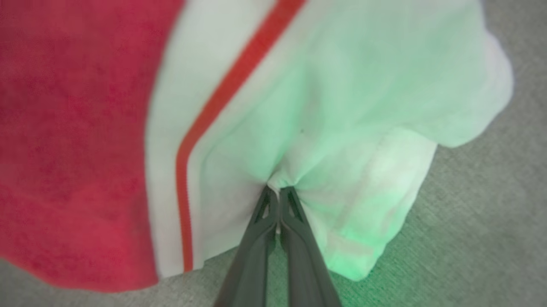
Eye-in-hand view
If I drew a straight line from pixel (479, 288) to pixel (452, 205), how long would it be? I need it in centimetres. Roughly is fine. Tell me briefly.
They're about 4 centimeters apart.
What's the z-distance of pixel (479, 288) from the camera? I need it in centimetres. Roughly is fine. Tell me briefly.
The camera is 9 centimeters from pixel (479, 288).
How far off is pixel (408, 252) from pixel (456, 181)? I need it in centimetres. Roughly is fine. Tell me briefly.
Close to 4 centimeters.
What depth does the camera see pixel (497, 251) at? I need it in centimetres. Roughly is fine. Tell me briefly.
9 centimeters or so.
the depth at pixel (452, 205)? I need it in centimetres. Roughly is fine. Tell me briefly.
Roughly 9 centimeters.
Next, the distance between pixel (453, 215) and pixel (477, 162). I need it in centimetres. Roughly is fine. Tell me briefly.
About 3 centimeters.
